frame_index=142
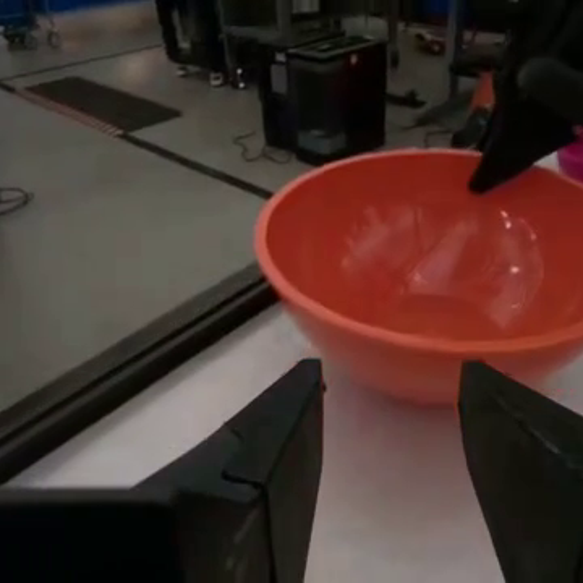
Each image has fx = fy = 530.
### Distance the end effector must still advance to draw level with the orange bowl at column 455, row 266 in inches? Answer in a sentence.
Looking down the gripper's axis, the fingertips are behind the orange bowl at column 455, row 266 by 10.9 inches.

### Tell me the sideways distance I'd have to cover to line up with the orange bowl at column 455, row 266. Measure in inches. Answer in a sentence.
With respect to the gripper tips, the lateral displacement of the orange bowl at column 455, row 266 is 2.5 inches right.

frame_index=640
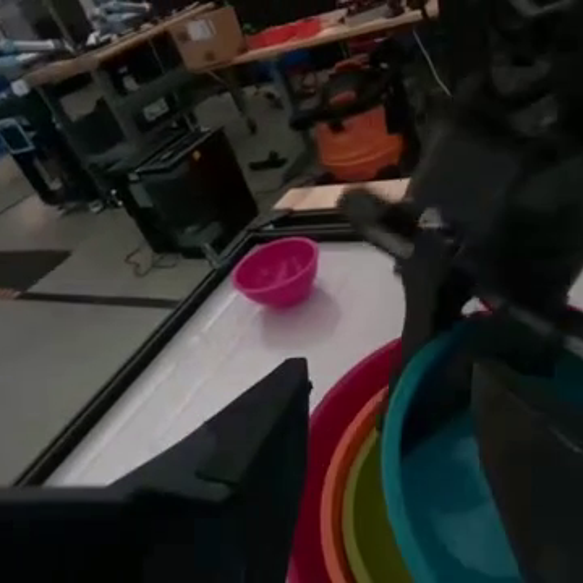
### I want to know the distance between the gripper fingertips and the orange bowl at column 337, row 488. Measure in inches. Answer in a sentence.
Distance from the claw tips to the orange bowl at column 337, row 488 is estimated at 9.3 inches.

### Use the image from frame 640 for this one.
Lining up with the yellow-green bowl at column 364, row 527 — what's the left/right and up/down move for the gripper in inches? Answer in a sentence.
The horizontal and vertical correction to target the yellow-green bowl at column 364, row 527 is 0.1 inches left and 6.9 inches down.

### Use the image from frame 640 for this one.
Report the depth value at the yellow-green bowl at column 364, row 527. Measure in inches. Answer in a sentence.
Relative to the camera, the yellow-green bowl at column 364, row 527 sits at a depth of 12.1 inches.

